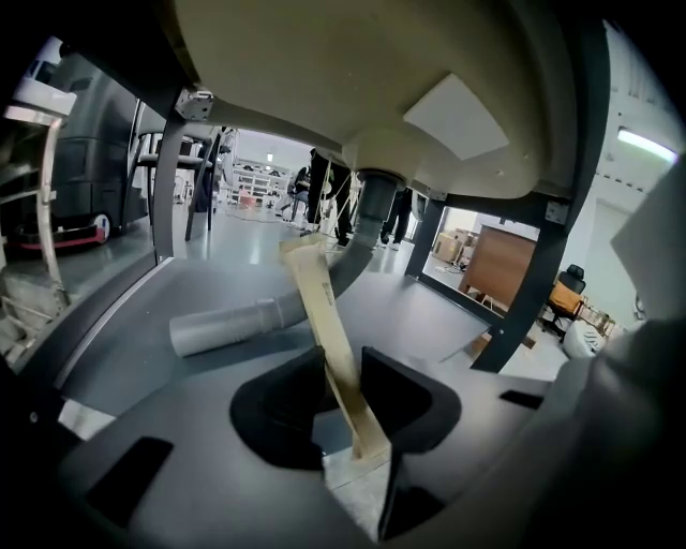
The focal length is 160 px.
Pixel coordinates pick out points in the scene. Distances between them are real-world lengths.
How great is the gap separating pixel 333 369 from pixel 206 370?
103mm

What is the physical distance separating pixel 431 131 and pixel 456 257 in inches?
143.31

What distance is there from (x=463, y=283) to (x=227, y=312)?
1.052 m

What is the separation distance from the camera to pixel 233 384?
0.092 metres

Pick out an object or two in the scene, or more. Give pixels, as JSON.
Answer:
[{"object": "sink", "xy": [322, 85]}, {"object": "stick", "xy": [311, 290]}]

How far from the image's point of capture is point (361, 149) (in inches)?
5.62

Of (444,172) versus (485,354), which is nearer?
(444,172)

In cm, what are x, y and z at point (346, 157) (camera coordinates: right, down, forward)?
(0.4, -14.5, 18.1)

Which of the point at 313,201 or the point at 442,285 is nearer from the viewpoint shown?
the point at 442,285

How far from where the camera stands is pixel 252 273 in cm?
26.8

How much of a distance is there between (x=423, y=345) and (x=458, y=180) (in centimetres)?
24.3

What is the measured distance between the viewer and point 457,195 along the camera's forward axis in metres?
0.365

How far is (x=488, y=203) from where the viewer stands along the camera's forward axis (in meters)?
0.294

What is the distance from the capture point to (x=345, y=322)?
21.1 centimetres

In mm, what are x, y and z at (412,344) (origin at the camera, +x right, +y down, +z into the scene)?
(89, 96, 190)

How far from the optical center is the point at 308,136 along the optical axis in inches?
8.73

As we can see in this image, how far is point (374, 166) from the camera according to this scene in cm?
14.4

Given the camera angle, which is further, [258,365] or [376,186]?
[376,186]
